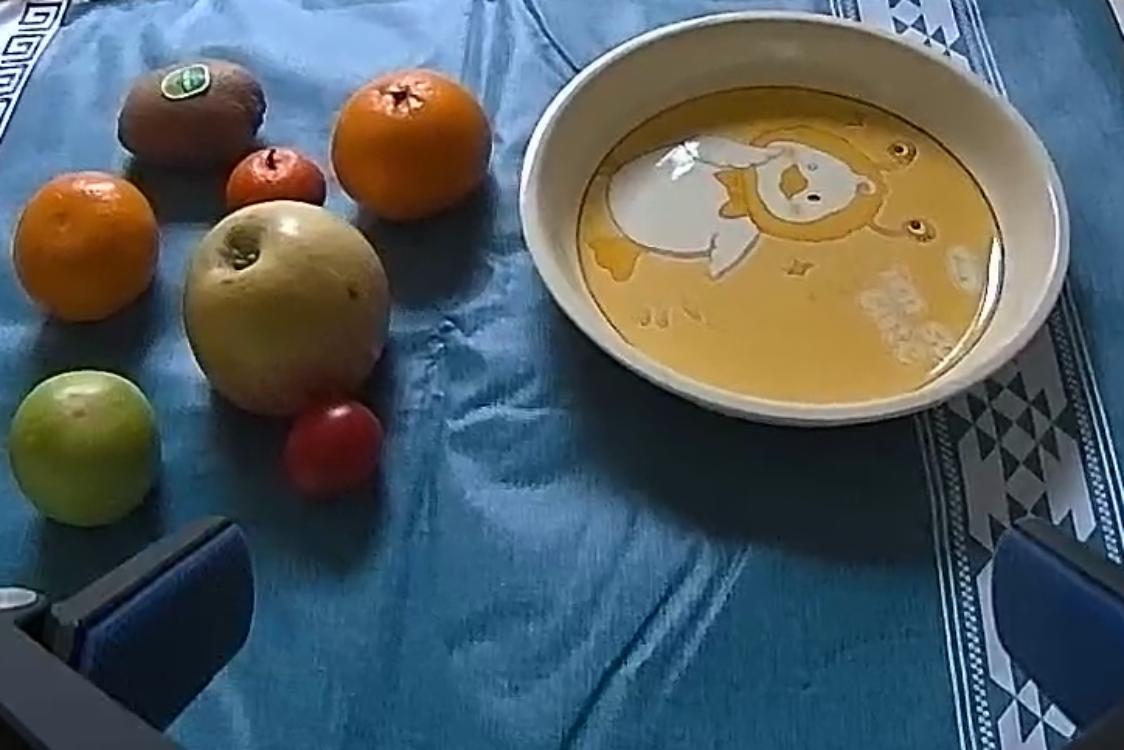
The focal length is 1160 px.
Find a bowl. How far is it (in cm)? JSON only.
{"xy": [722, 53], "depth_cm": 48.9}
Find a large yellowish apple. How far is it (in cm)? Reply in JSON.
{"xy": [283, 284], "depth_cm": 36.7}
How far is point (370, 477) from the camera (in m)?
0.380
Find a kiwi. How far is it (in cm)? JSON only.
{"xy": [188, 115], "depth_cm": 46.1}
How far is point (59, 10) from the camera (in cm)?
56.4
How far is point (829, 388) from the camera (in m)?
0.398
